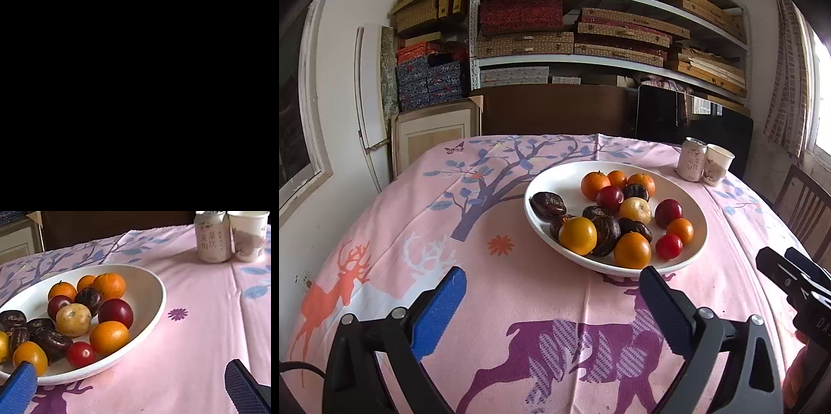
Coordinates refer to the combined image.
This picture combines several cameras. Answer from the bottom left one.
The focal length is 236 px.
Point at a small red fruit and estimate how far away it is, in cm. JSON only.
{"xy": [80, 353], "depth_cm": 21.7}
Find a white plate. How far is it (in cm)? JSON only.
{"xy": [149, 296], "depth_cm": 31.3}
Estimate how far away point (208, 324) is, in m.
0.26
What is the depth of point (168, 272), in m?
0.40
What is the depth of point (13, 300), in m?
0.36
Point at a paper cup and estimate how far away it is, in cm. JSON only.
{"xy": [248, 233], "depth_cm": 33.9}
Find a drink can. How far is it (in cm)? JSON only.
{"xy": [212, 235], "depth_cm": 37.1}
